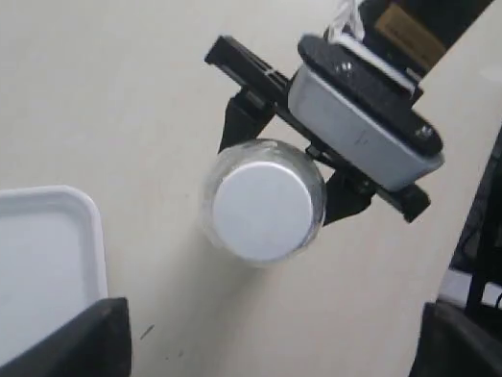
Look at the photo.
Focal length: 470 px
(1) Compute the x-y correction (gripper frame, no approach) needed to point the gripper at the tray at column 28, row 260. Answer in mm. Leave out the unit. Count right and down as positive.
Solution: [-194, 95]
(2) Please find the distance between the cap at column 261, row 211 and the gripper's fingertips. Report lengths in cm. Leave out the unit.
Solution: 7.6
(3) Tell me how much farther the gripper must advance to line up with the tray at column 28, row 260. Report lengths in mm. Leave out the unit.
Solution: 233
